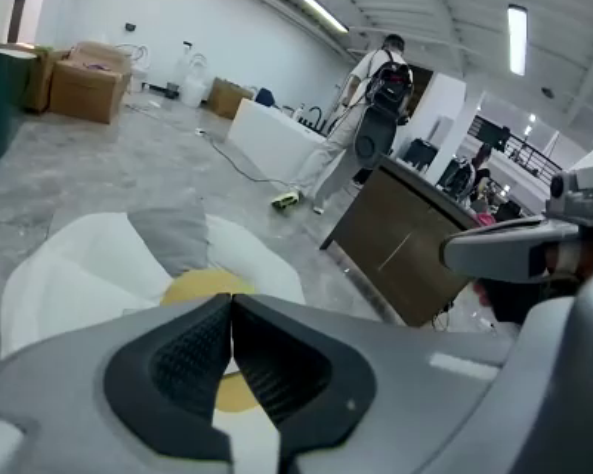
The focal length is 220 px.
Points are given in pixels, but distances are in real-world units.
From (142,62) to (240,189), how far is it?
9.044ft

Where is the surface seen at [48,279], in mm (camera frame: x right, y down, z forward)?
(-513, 132, 298)

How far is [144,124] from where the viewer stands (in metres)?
1.572

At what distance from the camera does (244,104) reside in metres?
2.266

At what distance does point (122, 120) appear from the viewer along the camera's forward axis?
1.390 metres

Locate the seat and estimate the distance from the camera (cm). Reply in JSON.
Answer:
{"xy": [85, 272], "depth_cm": 38.8}

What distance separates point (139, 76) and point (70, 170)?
265.9 centimetres

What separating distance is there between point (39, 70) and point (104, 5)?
8.200ft

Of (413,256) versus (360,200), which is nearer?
(413,256)

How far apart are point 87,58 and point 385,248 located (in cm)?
262.5

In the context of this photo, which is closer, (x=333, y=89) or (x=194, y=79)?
(x=194, y=79)

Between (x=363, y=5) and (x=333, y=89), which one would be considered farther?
(x=333, y=89)

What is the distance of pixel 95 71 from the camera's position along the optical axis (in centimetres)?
90.6

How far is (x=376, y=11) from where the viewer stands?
8.119 feet

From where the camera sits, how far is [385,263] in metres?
1.281

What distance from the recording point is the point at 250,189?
5.534ft

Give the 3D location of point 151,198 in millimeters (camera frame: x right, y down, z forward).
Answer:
(-744, -179, 981)

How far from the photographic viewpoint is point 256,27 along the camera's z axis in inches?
114.84
